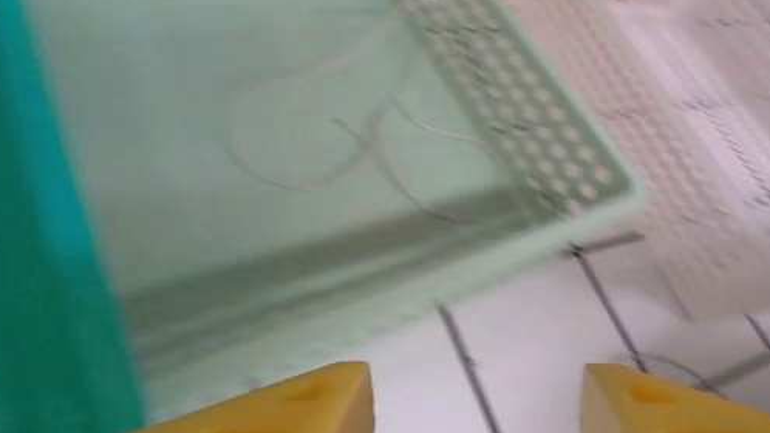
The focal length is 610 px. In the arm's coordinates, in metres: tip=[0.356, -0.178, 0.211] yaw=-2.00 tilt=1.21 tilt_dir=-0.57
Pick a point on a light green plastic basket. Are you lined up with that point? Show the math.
Light green plastic basket: at (487, 27)
Spot straight below the gripper: below the picture
Error right in the picture ~ 0.054 m
Error up in the picture ~ 0.280 m
Picture right, in the arm's axes = (cos(yaw), sin(yaw)) = (cos(-2.00), sin(-2.00)) = (-0.416, -0.909)
Picture up, in the arm's axes = (-sin(yaw), cos(yaw)) = (0.909, -0.416)
Move = error right * picture right + error up * picture up = 0.054 * (-0.416, -0.909) + 0.280 * (0.909, -0.416) = (0.232, -0.166) m
New position = tip + move = (0.356, -0.178) + (0.232, -0.166) = (0.588, -0.344) m
Distance to move = sqrt(0.232**2 + (-0.166)**2) = 0.285 m
Lined up (within 0.02 m)? 0.285 >= 0.02, so no
